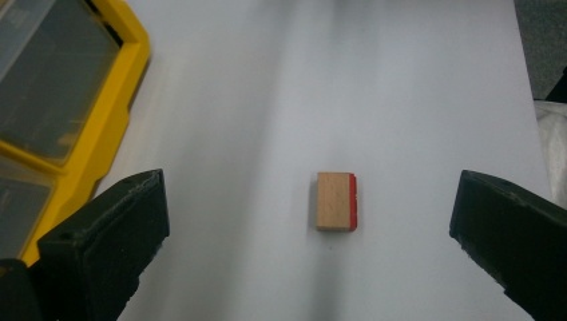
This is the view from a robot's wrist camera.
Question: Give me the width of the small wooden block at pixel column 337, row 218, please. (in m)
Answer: ~0.024 m.

